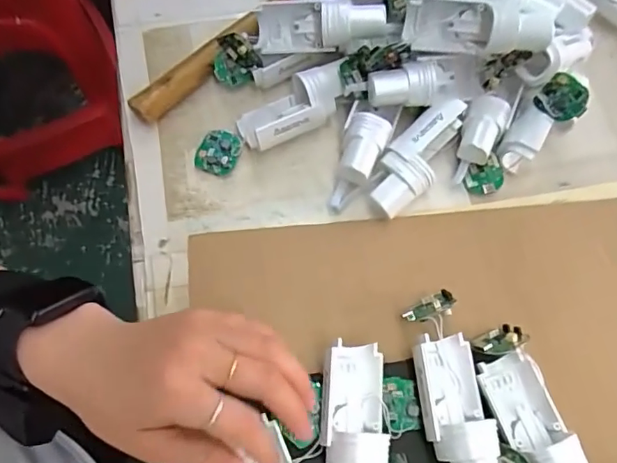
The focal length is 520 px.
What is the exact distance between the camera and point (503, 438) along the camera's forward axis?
0.292 metres

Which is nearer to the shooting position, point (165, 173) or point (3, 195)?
point (165, 173)

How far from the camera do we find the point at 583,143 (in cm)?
40.2

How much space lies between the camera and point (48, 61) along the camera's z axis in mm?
1099

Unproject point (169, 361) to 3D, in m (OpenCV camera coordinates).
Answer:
(-0.066, 0.061, 0.248)

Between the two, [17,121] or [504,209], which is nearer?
[504,209]

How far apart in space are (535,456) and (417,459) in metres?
0.064

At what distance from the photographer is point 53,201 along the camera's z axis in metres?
1.118

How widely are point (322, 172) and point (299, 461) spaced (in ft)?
0.635

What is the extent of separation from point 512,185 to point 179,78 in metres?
0.257

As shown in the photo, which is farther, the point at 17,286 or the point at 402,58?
the point at 402,58

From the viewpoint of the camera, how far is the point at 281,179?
0.378 meters

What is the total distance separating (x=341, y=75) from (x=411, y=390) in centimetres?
21.3

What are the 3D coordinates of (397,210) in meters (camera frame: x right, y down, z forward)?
(0.061, -0.014, 0.357)

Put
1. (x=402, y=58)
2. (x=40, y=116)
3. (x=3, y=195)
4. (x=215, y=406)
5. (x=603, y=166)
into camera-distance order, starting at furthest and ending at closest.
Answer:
1. (x=40, y=116)
2. (x=3, y=195)
3. (x=603, y=166)
4. (x=402, y=58)
5. (x=215, y=406)

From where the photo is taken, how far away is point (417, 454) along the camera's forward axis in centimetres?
30.3

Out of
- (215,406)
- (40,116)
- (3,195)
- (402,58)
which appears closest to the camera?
(215,406)

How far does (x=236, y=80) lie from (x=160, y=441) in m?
0.257

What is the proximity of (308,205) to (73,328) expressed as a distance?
17.0 centimetres

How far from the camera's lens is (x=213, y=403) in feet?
0.798

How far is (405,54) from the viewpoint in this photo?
13.94 inches

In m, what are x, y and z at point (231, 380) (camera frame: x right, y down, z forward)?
(-0.036, 0.071, 0.249)

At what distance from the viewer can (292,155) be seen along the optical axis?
386 mm
